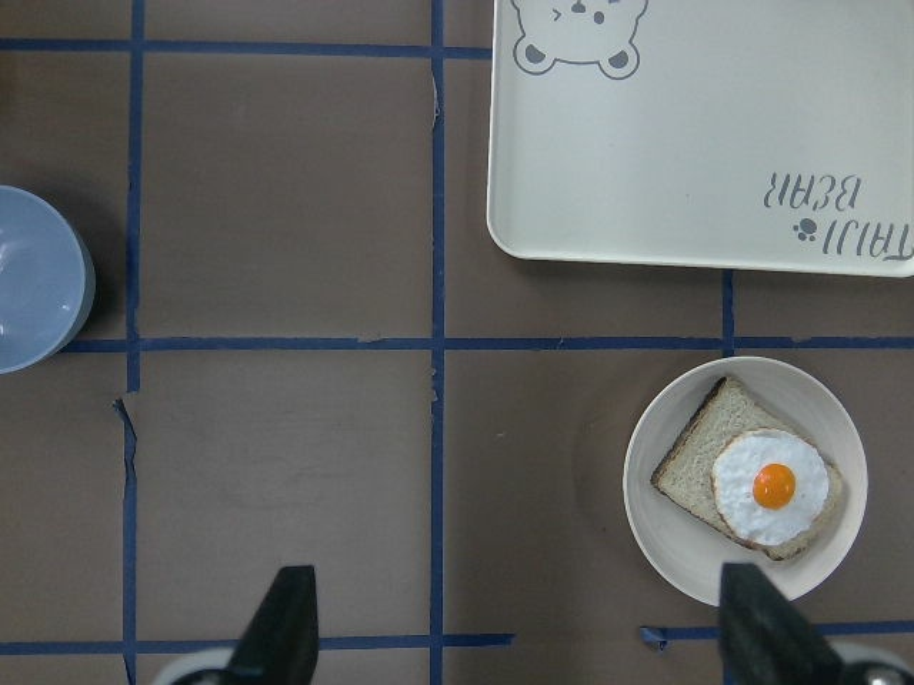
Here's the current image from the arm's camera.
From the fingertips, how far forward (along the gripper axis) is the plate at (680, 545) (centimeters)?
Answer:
~35.9 centimeters.
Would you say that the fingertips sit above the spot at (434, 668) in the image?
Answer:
Yes.
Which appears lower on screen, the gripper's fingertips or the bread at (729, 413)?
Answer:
The gripper's fingertips.
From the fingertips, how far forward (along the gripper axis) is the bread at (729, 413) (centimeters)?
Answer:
~36.4 centimeters.
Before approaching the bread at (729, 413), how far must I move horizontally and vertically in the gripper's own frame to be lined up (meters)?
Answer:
Right: 0.197 meters, down: 0.037 meters.
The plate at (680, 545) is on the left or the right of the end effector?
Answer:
Right.
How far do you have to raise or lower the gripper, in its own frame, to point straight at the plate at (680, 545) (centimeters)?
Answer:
Down: 14.5 centimeters.
